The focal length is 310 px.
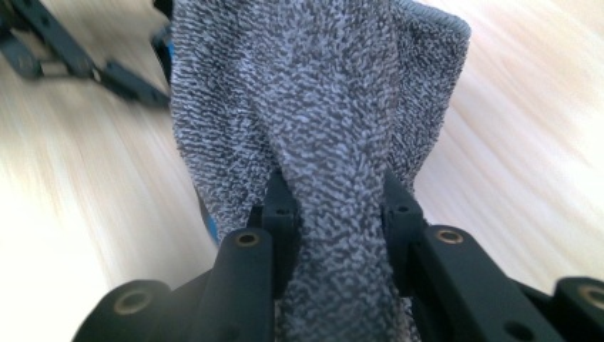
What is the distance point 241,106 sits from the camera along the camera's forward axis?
0.321 feet

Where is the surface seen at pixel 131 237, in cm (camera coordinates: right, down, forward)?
(-9.5, 3.7, 17.2)

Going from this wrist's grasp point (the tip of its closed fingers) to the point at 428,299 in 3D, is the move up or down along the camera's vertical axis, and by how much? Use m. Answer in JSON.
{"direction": "down", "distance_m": 0.021}

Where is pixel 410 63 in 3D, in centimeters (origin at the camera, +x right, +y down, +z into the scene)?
(4.3, -4.2, 12.0)

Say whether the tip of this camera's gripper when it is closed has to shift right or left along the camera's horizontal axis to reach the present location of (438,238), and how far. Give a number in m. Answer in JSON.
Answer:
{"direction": "right", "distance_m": 0.022}

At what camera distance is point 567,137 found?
0.181 m

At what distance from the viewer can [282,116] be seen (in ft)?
0.286

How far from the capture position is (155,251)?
16.9cm

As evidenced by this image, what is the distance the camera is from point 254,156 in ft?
0.321

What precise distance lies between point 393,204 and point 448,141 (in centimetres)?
12.4

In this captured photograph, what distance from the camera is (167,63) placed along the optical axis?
0.181 meters

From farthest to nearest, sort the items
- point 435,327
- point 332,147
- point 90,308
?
point 90,308
point 332,147
point 435,327

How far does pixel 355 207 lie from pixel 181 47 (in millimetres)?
71

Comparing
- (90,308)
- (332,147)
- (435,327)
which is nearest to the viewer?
(435,327)

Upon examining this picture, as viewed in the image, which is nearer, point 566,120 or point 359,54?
point 359,54

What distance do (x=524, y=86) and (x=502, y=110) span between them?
0.97 inches

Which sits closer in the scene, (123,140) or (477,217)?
(477,217)

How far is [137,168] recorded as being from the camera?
0.186 meters

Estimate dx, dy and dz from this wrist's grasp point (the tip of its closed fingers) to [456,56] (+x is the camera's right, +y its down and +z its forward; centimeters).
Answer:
(5.4, -5.3, 1.2)

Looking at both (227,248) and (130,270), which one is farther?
(130,270)

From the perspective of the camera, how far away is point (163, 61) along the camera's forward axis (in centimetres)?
18.3

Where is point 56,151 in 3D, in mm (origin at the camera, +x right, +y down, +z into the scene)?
(-154, -12, 192)

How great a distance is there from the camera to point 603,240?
16.1 cm

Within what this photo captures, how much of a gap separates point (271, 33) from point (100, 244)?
15.4 centimetres

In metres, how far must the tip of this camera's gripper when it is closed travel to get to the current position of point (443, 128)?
0.111

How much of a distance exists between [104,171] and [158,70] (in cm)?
7.6

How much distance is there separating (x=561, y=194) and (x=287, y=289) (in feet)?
0.574
